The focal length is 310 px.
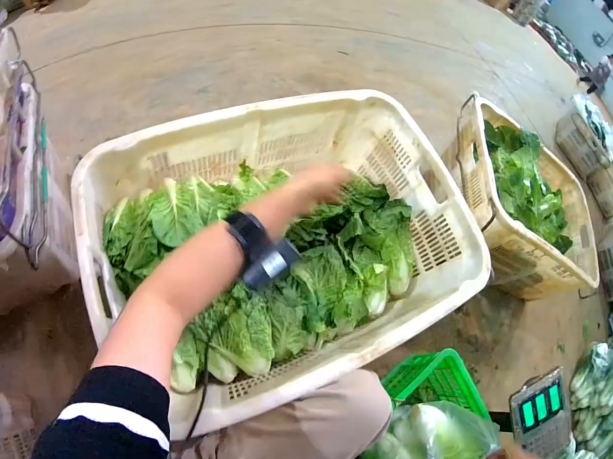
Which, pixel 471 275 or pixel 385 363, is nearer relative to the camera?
pixel 471 275

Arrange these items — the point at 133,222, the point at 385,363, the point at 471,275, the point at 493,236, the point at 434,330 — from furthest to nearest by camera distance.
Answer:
1. the point at 434,330
2. the point at 385,363
3. the point at 493,236
4. the point at 471,275
5. the point at 133,222

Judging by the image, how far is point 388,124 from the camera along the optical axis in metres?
0.659

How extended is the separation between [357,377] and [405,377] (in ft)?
1.017

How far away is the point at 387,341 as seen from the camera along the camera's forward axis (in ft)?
1.362

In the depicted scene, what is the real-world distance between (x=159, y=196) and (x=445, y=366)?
69.0cm

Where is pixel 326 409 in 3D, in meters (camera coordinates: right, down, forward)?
(0.032, 0.229, 0.340)

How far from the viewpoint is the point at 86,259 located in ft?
1.129

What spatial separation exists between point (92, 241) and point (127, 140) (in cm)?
18.0

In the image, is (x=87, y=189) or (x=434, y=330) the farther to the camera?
(x=434, y=330)

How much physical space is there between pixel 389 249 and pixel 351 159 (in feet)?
0.888

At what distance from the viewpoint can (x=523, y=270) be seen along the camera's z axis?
2.759 feet

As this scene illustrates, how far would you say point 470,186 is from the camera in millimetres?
729

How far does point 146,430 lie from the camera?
0.154 meters

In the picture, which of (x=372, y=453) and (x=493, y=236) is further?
(x=493, y=236)

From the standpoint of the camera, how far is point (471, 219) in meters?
0.550

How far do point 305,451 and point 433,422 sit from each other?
1.029 feet

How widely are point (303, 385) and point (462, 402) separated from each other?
0.524 metres

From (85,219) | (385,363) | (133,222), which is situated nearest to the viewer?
(85,219)

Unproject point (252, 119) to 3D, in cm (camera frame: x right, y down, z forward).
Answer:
(-9.6, -20.6, 53.4)

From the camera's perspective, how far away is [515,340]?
96.2 centimetres

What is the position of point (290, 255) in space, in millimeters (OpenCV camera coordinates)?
(-19, 30, 354)

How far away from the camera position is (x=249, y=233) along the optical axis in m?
0.344
